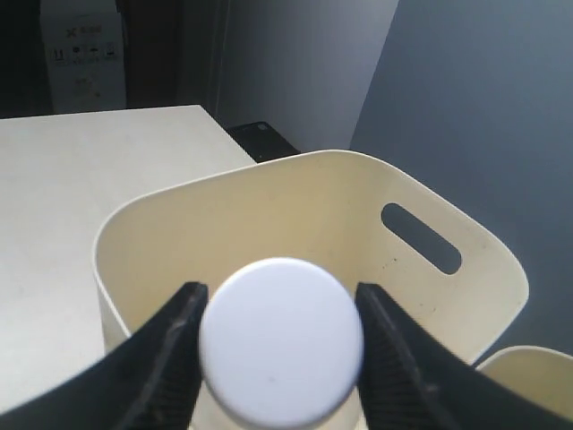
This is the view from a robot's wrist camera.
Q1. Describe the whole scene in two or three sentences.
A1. A smooth, round white object sits between two dark gripper fingers at the bottom of the view. Behind it is a cream-coloured bin with an oval handle hole, and part of a similar bin shows at the lower right. A pale tabletop with a small black object lies beyond, with a box bearing printed symbols at the upper left.

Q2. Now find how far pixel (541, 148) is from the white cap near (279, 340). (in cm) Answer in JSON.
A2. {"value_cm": 56.5}

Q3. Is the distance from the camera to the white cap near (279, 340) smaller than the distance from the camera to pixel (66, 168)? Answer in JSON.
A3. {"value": true}

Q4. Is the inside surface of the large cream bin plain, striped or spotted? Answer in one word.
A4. Plain

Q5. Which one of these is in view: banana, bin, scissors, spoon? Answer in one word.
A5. Bin

